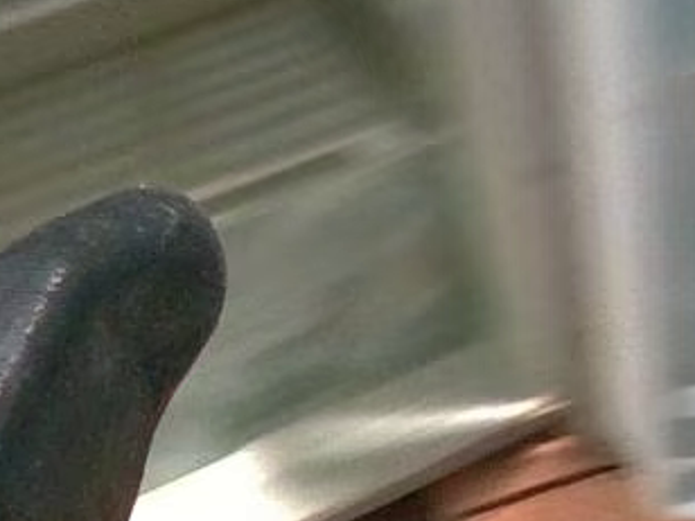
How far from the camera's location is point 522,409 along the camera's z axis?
72.5 cm

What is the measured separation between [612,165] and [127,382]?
0.37m

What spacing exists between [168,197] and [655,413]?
0.48 m

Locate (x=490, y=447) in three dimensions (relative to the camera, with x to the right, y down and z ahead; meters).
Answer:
(0.113, 0.147, 0.729)

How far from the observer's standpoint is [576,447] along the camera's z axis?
0.72 meters

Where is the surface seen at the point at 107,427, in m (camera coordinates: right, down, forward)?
(-0.020, 0.014, 0.080)

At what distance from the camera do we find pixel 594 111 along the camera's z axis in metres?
0.42

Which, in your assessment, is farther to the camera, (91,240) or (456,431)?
(456,431)

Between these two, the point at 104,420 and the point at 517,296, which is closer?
the point at 104,420

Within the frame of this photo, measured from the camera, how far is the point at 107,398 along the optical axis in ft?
0.26

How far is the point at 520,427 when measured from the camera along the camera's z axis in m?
0.73

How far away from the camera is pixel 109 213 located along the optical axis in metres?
0.09

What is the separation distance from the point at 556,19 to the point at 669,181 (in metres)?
0.10

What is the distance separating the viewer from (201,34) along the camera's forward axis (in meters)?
0.80

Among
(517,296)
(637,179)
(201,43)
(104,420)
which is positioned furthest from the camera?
(201,43)

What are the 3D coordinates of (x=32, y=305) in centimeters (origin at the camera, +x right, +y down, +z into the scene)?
(-2.3, 0.3, 7.1)

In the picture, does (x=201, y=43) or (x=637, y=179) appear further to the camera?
(x=201, y=43)

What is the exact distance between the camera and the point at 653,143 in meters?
0.41

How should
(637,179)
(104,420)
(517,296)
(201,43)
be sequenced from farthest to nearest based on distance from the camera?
1. (201,43)
2. (517,296)
3. (637,179)
4. (104,420)

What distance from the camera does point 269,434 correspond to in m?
0.76

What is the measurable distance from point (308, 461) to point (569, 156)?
1.149ft

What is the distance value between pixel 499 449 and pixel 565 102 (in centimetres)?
35.9
